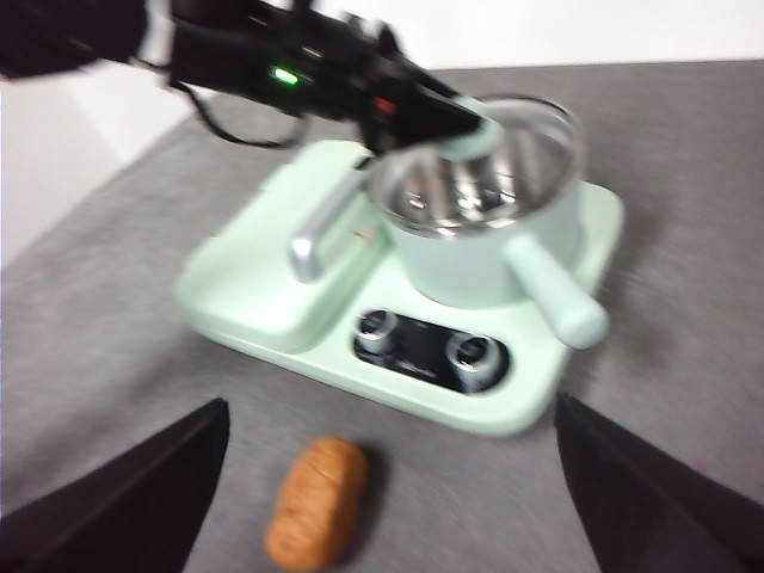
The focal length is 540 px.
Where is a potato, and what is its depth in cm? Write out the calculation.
Location: (319, 503)
Edge pixels: (280, 493), (358, 518)
Size in the image = sqrt((358 - 280)^2 + (518 - 493)^2) = 82 px
Real size: about 5.8 cm
Depth = focal length * real size / size in the image = 540 * 5.8 / 82 = 38.2 cm
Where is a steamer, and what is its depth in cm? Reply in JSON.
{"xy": [478, 256], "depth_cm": 38.0}
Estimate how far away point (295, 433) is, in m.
0.46
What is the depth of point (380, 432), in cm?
44.1
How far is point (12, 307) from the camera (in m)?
0.73
